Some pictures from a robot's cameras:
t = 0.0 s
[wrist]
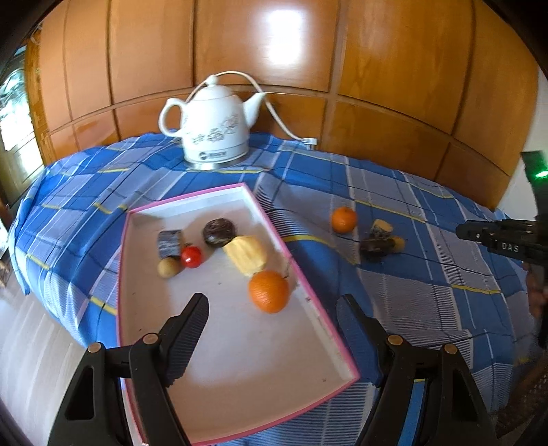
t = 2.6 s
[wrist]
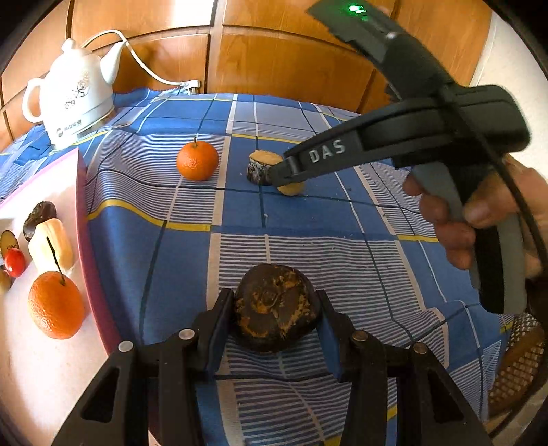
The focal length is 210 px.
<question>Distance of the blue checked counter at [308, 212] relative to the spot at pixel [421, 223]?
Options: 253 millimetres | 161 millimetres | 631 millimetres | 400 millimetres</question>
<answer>161 millimetres</answer>
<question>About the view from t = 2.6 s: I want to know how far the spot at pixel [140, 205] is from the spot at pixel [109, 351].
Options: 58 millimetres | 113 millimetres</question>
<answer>113 millimetres</answer>
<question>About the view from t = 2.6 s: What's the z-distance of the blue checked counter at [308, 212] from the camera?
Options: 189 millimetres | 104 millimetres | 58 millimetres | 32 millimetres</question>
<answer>189 millimetres</answer>
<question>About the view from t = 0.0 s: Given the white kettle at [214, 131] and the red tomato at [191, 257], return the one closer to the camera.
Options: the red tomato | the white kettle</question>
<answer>the red tomato</answer>
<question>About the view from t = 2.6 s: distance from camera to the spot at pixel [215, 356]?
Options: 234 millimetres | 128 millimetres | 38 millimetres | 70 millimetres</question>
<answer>70 millimetres</answer>
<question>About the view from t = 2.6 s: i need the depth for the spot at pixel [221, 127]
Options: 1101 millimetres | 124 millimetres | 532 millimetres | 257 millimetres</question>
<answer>257 millimetres</answer>
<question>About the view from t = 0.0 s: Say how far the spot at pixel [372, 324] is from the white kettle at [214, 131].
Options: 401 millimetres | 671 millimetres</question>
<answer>401 millimetres</answer>
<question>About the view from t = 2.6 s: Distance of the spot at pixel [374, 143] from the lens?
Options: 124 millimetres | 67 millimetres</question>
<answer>67 millimetres</answer>
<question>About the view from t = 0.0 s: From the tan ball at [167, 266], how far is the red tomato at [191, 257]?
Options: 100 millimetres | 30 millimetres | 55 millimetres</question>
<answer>30 millimetres</answer>
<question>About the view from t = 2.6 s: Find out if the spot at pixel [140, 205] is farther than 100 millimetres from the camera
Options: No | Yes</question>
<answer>Yes</answer>
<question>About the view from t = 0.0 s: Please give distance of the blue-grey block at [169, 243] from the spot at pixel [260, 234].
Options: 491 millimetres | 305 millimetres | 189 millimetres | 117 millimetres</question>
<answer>117 millimetres</answer>
